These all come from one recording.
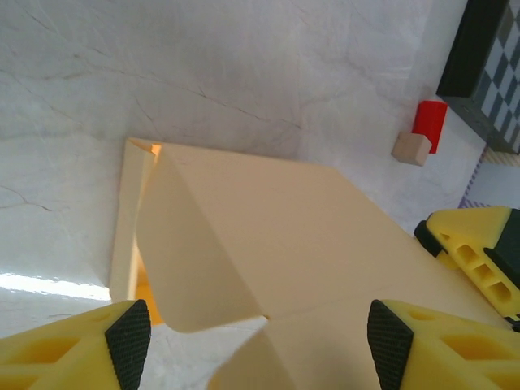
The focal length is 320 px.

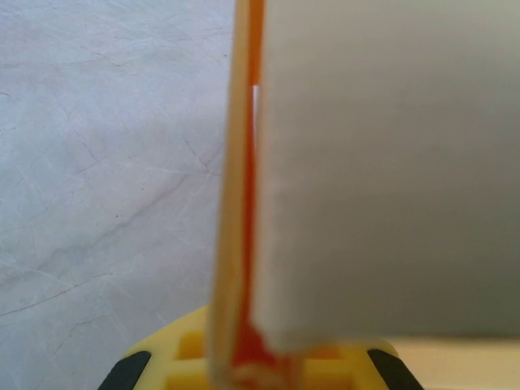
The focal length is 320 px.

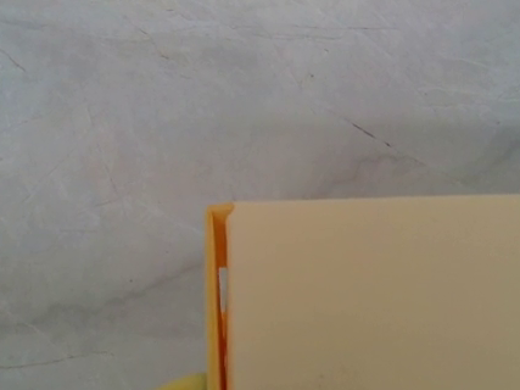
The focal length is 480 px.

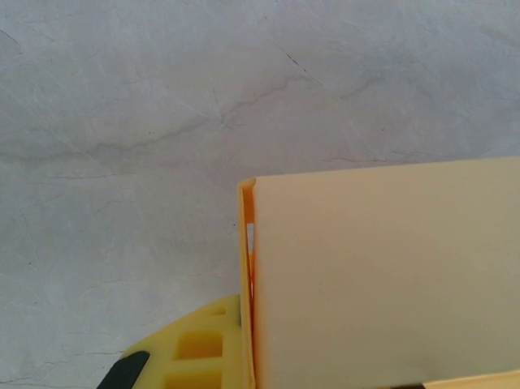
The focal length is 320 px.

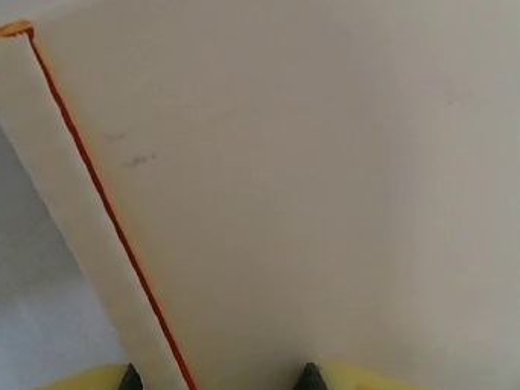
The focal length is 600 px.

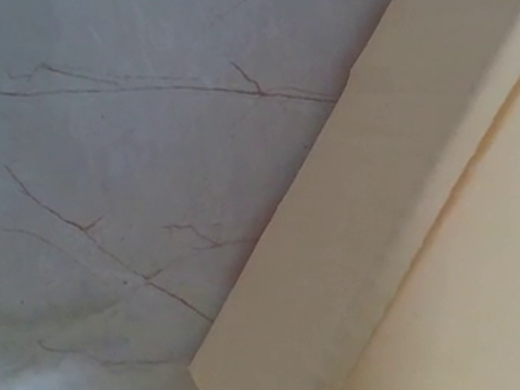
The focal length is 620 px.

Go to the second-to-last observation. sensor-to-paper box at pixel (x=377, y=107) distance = 8.4 centimeters.
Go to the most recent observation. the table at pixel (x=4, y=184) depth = 9.9 centimeters.
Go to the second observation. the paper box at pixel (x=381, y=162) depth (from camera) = 8.5 centimeters.
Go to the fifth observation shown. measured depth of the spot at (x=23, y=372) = 11.0 centimeters.
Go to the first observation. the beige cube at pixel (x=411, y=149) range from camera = 37.2 centimeters.
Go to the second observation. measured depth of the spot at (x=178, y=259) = 12.5 centimeters.
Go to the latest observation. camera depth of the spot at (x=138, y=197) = 10.9 centimeters.
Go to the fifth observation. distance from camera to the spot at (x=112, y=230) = 7.2 centimeters.
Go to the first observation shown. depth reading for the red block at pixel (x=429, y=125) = 38.9 centimeters.
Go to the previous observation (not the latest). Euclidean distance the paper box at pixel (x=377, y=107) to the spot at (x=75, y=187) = 4.2 centimeters.
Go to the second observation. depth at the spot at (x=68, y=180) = 14.6 centimeters.
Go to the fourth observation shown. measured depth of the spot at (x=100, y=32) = 18.7 centimeters.
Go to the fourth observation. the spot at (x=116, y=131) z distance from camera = 17.8 centimeters.
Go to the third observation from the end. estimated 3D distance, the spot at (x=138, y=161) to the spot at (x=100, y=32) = 8.3 centimeters.
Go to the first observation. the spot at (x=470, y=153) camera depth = 56.5 centimeters.
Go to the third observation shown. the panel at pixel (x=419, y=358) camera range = 6.7 centimeters.
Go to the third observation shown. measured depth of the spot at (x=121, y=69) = 20.7 centimeters.
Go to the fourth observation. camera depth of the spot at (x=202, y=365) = 5.7 centimeters.
